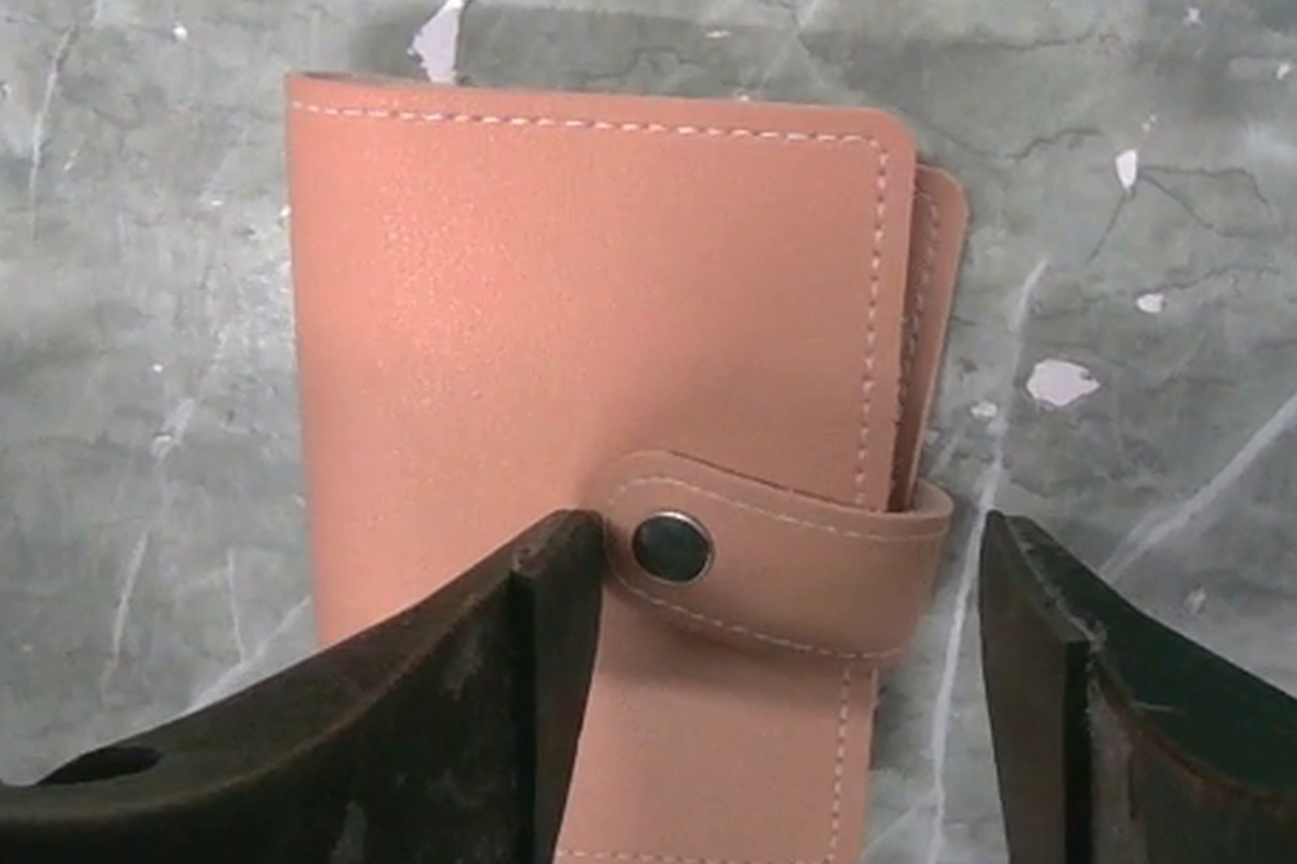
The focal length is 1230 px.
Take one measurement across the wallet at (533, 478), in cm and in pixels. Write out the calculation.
Actual size ≈ 8.1 cm
Endpoints: (307, 466), (949, 502)
Size in the image = √((949 − 307)² + (502 − 466)²) = 643 px
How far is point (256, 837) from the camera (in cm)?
6.1
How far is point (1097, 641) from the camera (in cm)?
9.9
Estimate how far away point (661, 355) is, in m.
0.143
